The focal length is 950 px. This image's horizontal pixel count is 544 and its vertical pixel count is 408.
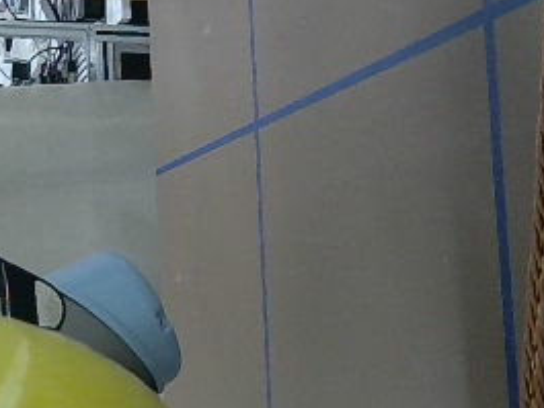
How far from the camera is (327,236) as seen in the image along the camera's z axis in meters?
0.861

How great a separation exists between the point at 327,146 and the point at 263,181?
152 millimetres

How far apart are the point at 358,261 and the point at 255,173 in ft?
0.778

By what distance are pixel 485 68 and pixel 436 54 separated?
0.060m

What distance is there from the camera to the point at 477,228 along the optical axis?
2.144 ft

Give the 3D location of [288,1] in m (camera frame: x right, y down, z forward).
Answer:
(0.015, -0.196, 0.929)

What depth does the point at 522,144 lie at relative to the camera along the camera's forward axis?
0.610m

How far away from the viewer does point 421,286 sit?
0.719 metres

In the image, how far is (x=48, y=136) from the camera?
188.5 cm

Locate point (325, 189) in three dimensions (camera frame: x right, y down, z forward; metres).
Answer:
(0.046, -0.013, 0.864)

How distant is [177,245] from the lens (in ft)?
4.190

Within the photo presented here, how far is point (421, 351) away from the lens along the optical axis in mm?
720

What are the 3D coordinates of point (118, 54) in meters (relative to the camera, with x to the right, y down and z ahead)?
(-0.329, -0.322, 2.010)

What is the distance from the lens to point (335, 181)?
843mm

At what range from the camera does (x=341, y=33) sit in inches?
32.69

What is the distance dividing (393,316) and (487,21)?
24.0cm

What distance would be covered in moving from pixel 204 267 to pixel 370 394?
1.403 ft

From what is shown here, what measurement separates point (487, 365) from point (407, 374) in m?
0.102
